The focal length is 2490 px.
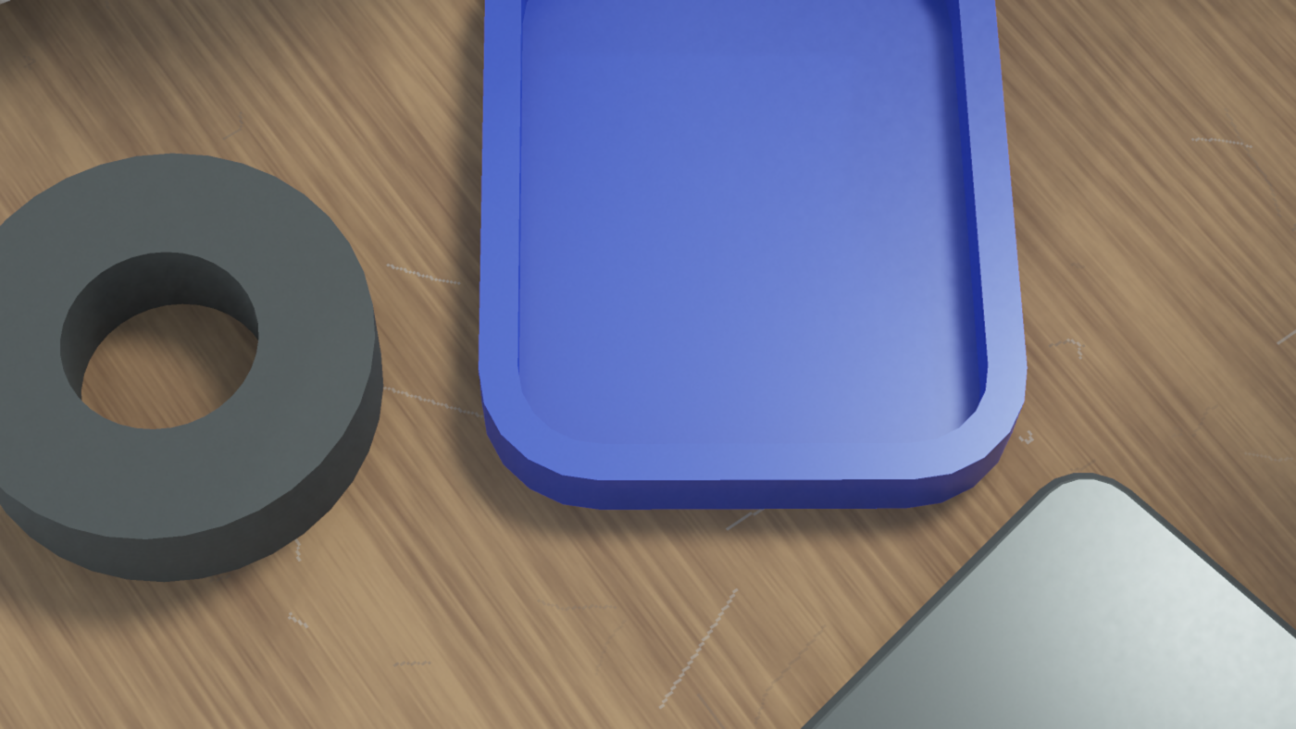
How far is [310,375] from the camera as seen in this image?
1.318 feet

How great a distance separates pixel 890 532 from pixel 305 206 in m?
0.111

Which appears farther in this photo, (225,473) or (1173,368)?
(1173,368)

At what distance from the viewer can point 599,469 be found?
1.321ft

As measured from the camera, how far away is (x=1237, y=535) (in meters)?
0.414

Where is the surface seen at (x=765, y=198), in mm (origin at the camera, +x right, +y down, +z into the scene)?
(20, -29, 436)

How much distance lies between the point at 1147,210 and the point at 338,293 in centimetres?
14.3

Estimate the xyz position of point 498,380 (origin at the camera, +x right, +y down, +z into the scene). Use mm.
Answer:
(-25, 3, 409)

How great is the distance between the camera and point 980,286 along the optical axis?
42.0 centimetres

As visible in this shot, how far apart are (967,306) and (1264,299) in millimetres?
52

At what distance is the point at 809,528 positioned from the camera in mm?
413

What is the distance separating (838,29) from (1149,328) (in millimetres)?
78

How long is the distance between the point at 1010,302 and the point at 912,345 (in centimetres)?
1.9

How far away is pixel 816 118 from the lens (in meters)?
0.443

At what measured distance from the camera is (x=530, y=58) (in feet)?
1.467

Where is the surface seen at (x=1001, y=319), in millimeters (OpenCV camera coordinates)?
(59, -7, 416)

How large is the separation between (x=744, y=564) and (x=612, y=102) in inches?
3.52

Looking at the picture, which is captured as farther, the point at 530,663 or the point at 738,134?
the point at 738,134

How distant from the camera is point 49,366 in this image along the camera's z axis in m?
0.401

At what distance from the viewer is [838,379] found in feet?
1.382
